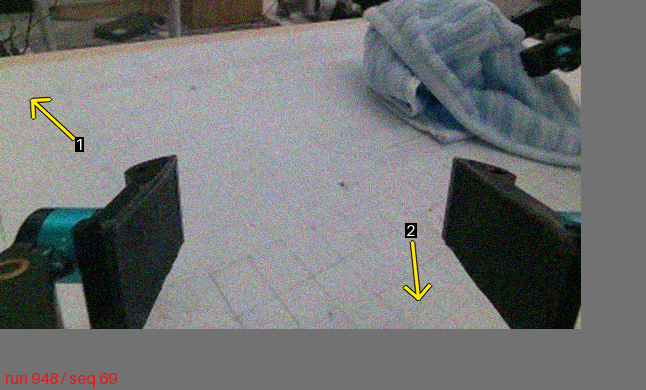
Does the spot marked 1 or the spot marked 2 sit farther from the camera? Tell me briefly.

My answer is the spot marked 1.

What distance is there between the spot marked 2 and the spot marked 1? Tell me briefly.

Just about 0.282 meters.

